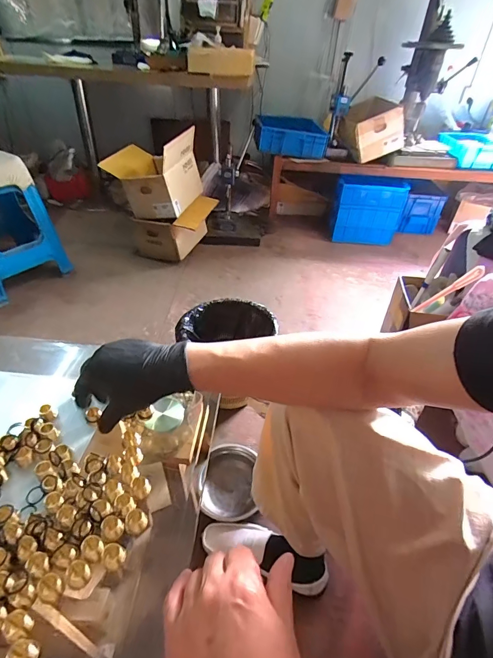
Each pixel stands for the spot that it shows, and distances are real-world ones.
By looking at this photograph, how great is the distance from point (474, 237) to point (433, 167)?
986mm

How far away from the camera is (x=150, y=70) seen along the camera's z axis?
66.64 inches

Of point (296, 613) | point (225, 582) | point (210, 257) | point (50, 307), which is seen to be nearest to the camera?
point (225, 582)

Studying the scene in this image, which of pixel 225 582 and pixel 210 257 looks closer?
pixel 225 582

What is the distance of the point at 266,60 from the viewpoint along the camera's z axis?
6.231 feet

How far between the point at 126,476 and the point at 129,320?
1.099m

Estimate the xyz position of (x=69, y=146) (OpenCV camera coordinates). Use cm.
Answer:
(-114.0, -117.4, 231.1)

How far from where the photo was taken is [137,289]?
5.148ft

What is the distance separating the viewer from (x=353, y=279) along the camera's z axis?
172.8 centimetres

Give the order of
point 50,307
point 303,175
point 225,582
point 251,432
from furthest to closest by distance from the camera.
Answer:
point 303,175 > point 50,307 > point 251,432 > point 225,582

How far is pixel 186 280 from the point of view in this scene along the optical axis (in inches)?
65.23

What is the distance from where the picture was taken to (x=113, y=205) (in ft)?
7.538

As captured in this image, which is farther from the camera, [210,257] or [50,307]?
[210,257]

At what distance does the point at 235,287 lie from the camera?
161.4cm

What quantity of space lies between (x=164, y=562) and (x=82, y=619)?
187 mm

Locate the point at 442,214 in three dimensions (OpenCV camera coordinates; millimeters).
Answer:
(1182, -690, 2157)

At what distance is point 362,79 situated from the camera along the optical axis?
179.6 cm

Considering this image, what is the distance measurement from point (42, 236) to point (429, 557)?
1.618m

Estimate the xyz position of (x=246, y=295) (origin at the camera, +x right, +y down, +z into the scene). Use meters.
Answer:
(0.001, -0.151, 1.608)

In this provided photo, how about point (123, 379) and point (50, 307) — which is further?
point (50, 307)

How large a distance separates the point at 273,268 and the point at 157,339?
29.36 inches

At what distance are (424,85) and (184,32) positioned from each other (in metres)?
1.238

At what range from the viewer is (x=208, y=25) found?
5.619 ft
